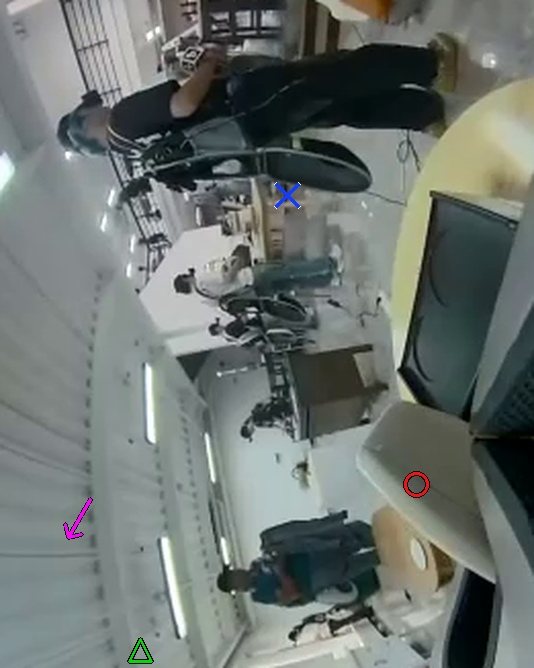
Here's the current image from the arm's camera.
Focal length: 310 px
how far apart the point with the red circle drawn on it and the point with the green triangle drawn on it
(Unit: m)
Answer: 3.75 metres
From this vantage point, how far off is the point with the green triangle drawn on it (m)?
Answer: 1.98 metres
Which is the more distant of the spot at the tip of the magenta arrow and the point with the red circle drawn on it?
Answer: the spot at the tip of the magenta arrow
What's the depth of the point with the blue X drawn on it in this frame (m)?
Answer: 3.59 metres
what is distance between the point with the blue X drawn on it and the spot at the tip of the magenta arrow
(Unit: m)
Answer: 3.99 metres
